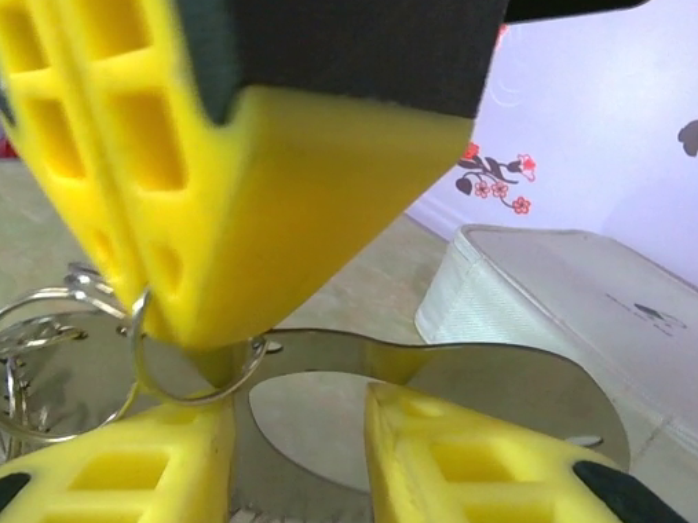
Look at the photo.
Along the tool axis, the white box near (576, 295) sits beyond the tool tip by 25.7 cm.
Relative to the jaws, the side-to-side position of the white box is 20.8 cm right.
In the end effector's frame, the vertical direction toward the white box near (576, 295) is down.
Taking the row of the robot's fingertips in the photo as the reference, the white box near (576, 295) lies above it.
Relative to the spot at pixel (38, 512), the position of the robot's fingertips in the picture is higher.
